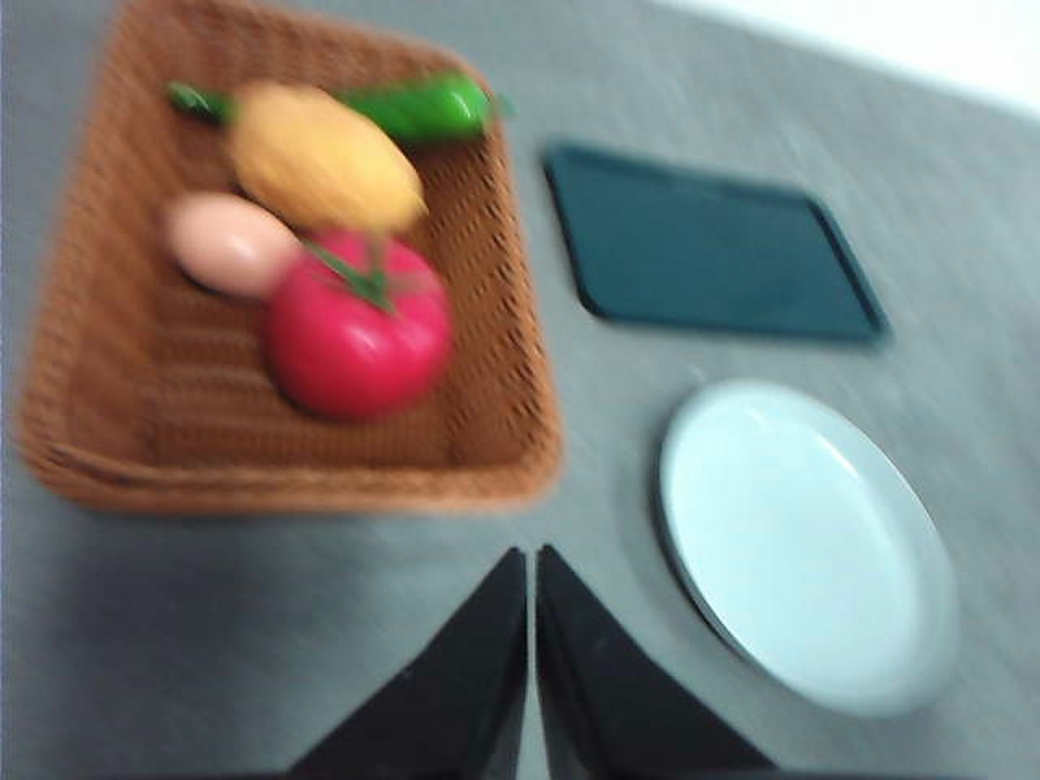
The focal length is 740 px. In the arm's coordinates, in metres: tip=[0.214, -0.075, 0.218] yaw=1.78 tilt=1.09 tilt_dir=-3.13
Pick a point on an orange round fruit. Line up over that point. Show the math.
Orange round fruit: at (324, 158)
Going straight down, the gripper lands: below the image
Gap right in the image ≈ -0.061 m
Gap up in the image ≈ 0.250 m
Image right, in the arm's axes = (cos(yaw), sin(yaw)) = (cos(1.78), sin(1.78)) = (-0.208, 0.978)
Image up, in the arm's axes = (-sin(yaw), cos(yaw)) = (-0.978, -0.208)
Move = gap right × image right + gap up × image up = -0.061 × (-0.208, 0.978) + 0.250 × (-0.978, -0.208) = (-0.232, -0.112) m
Goal = tip + move = (0.214, -0.075) + (-0.232, -0.112) = (-0.018, -0.187) m
Distance to move = √((-0.232)² + (-0.112)²) = 0.258 m
Lined up before moving (within 0.02 m)? 0.258 ≥ 0.02, so no
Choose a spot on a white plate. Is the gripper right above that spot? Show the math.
White plate: at (805, 545)
Going straight down, the gripper lands: below the image
Gap right in the image ≈ 0.237 m
Gap up in the image ≈ 0.146 m
Image right, in the arm's axes = (cos(yaw), sin(yaw)) = (cos(1.78), sin(1.78)) = (-0.208, 0.978)
Image up, in the arm's axes = (-sin(yaw), cos(yaw)) = (-0.978, -0.208)
Move = gap right × image right + gap up × image up = 0.237 × (-0.208, 0.978) + 0.146 × (-0.978, -0.208) = (-0.192, 0.201) m
Goal = tip + move = (0.214, -0.075) + (-0.192, 0.201) = (0.022, 0.126) m
Distance to move = √((-0.192)² + 0.201²) = 0.278 m
Lined up (within 0.02 m)? 0.278 ≥ 0.02, so no
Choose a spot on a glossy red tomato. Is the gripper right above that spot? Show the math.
Glossy red tomato: at (358, 333)
Going straight down, the gripper lands: below the image
Gap right in the image ≈ -0.031 m
Gap up in the image ≈ 0.145 m
Image right, in the arm's axes = (cos(yaw), sin(yaw)) = (cos(1.78), sin(1.78)) = (-0.208, 0.978)
Image up, in the arm's axes = (-sin(yaw), cos(yaw)) = (-0.978, -0.208)
Move = gap right × image right + gap up × image up = -0.031 × (-0.208, 0.978) + 0.145 × (-0.978, -0.208) = (-0.135, -0.060) m
Goal = tip + move = (0.214, -0.075) + (-0.135, -0.060) = (0.079, -0.135) m
Distance to move = √((-0.135)² + (-0.060)²) = 0.148 m
Lined up (within 0.02 m)? 0.148 ≥ 0.02, so no
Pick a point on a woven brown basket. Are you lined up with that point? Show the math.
Woven brown basket: at (504, 390)
Going straight down, the gripper lands: below the image
Gap right in the image ≈ 0.039 m
Gap up in the image ≈ 0.160 m
Image right, in the arm's axes = (cos(yaw), sin(yaw)) = (cos(1.78), sin(1.78)) = (-0.208, 0.978)
Image up, in the arm's axes = (-sin(yaw), cos(yaw)) = (-0.978, -0.208)
Move = gap right × image right + gap up × image up = 0.039 × (-0.208, 0.978) + 0.160 × (-0.978, -0.208) = (-0.165, 0.005) m
Goal = tip + move = (0.214, -0.075) + (-0.165, 0.005) = (0.049, -0.070) m
Distance to move = √((-0.165)² + 0.005²) = 0.165 m
Lined up (within 0.02 m)? 0.165 ≥ 0.02, so no
